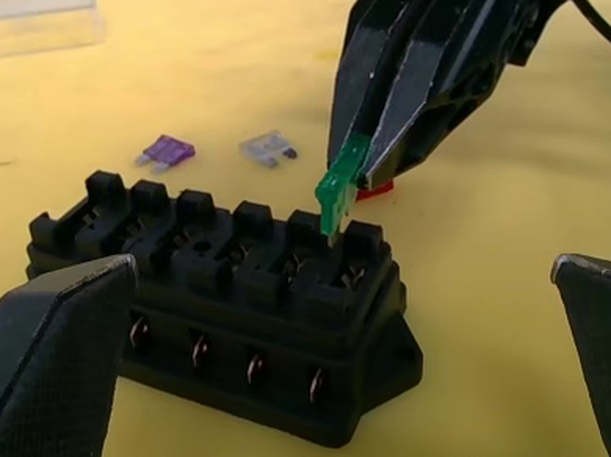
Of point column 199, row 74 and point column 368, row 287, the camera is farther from point column 199, row 74.
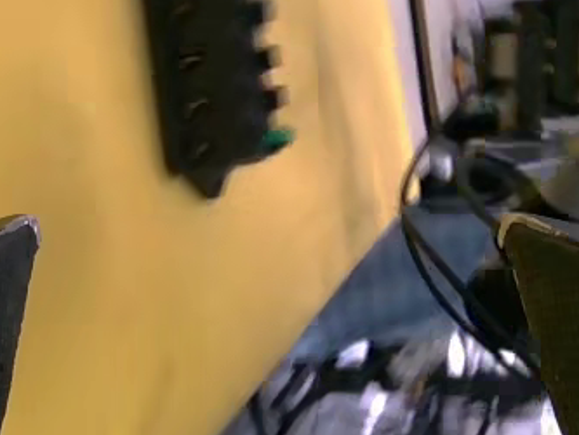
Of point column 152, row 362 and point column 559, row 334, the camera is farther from point column 152, row 362.
